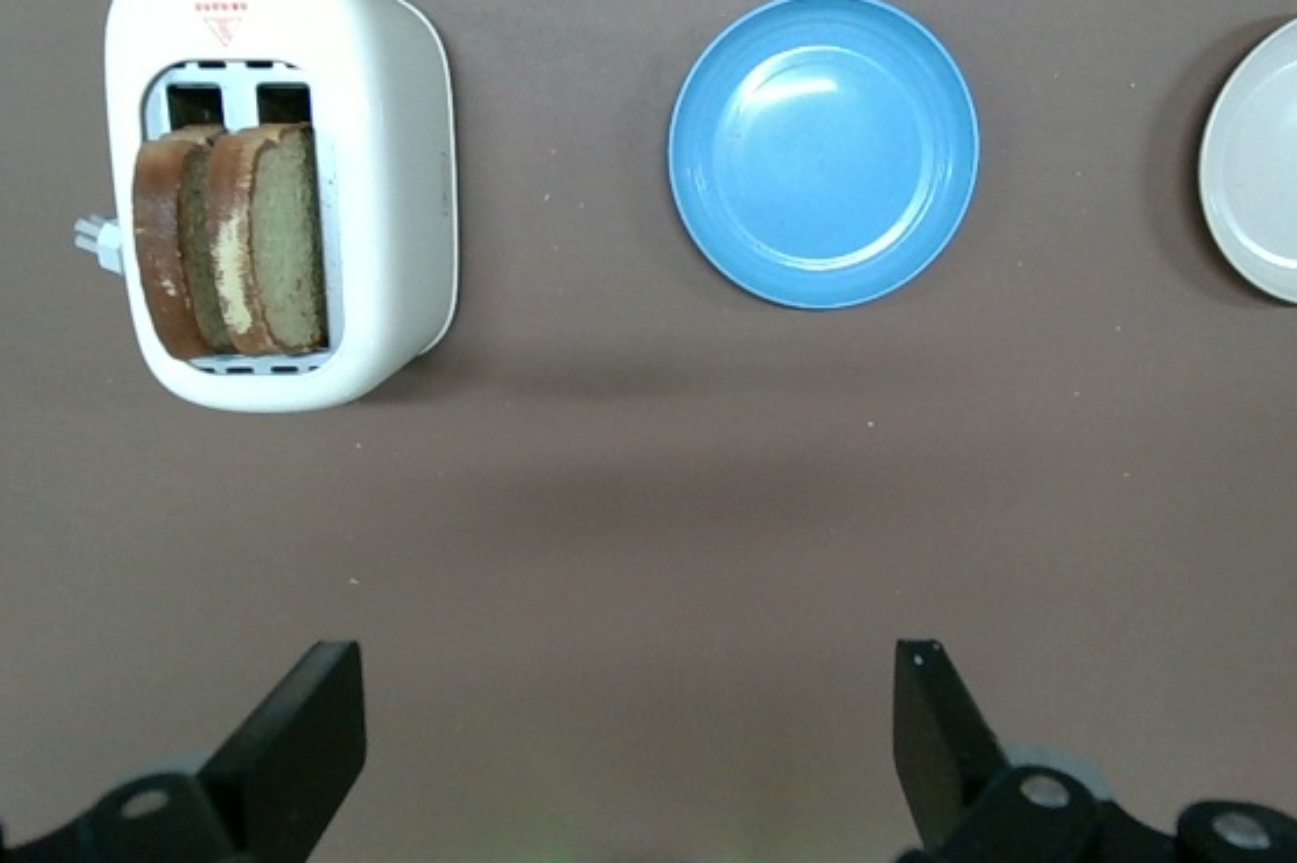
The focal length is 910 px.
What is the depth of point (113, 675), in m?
0.643
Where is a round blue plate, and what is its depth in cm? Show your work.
Position in the image: (824, 122)
Endpoints: (670, 150), (978, 150)
Apparent size = 978 - 670 = 308 px
Real size ≈ 19.7 cm
Depth = focal length × real size / apparent size = 910 × 19.7 / 308 = 58.2 cm
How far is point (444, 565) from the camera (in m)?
0.638
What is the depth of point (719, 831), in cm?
68.8
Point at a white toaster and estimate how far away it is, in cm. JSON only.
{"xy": [227, 33], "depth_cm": 41.4}
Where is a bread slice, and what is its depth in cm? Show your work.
Position in the image: (264, 178)
Endpoints: (256, 127), (272, 353)
Apparent size = √((272 - 256)² + (353 - 127)²) = 227 px
Real size ≈ 9.9 cm
Depth = focal length × real size / apparent size = 910 × 9.9 / 227 = 39.7 cm
